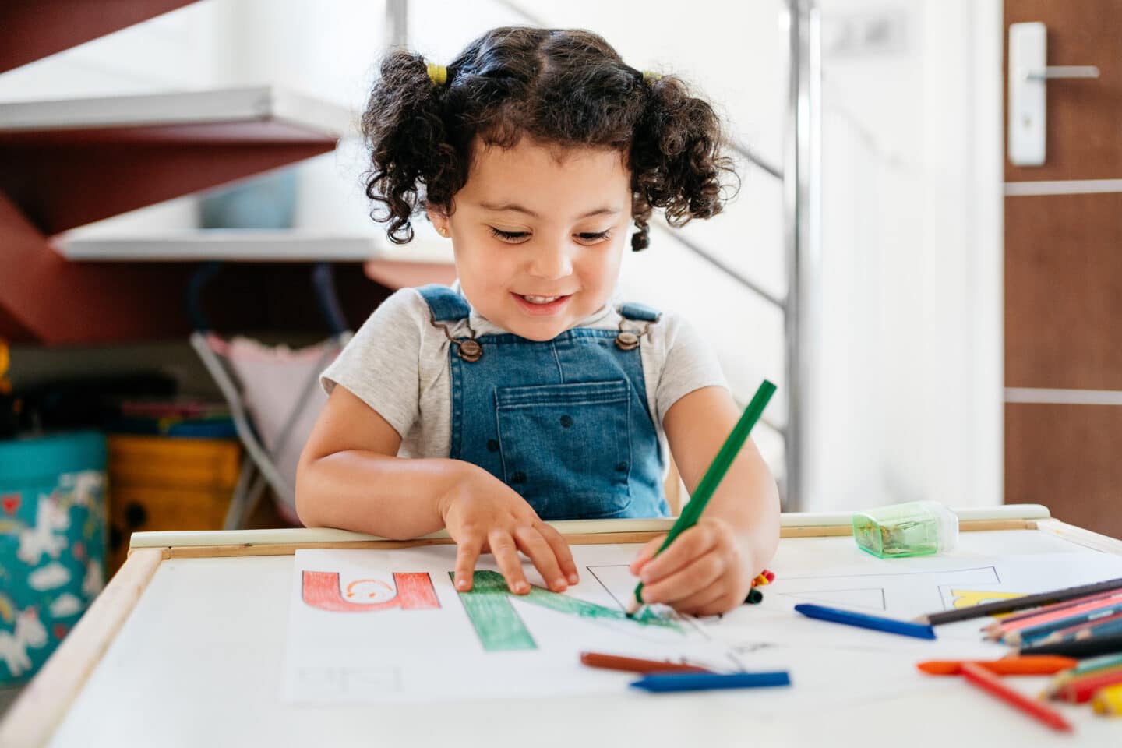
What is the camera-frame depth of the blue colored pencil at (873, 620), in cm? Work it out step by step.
Edge pixels: (794, 608), (934, 633)
Real size across the view: about 6.9 cm
Size in pixels = sqrt((934 - 794)^2 + (633 - 608)^2) = 142 px
Focal length: about 990 px
Depth = focal length * real size / size in pixels = 990 * 6.9 / 142 = 48.1 cm
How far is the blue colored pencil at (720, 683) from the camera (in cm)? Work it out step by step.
Edge pixels: (630, 685), (790, 678)
Real size across the view: about 6.4 cm
Size in pixels = sqrt((790 - 630)^2 + (685 - 678)^2) = 160 px
Depth = focal length * real size / size in pixels = 990 * 6.4 / 160 = 39.6 cm
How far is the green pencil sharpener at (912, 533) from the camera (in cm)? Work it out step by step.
Edge pixels: (852, 534), (958, 525)
Real size across the view: about 6.9 cm
Size in pixels = sqrt((958 - 852)^2 + (534 - 525)^2) = 106 px
Depth = focal length * real size / size in pixels = 990 * 6.9 / 106 = 64.4 cm
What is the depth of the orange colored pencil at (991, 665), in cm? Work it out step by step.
Edge pixels: (916, 667), (1076, 664)
Real size across the view: about 6.7 cm
Size in pixels = sqrt((1076 - 916)^2 + (667 - 664)^2) = 160 px
Depth = focal length * real size / size in pixels = 990 * 6.7 / 160 = 41.5 cm
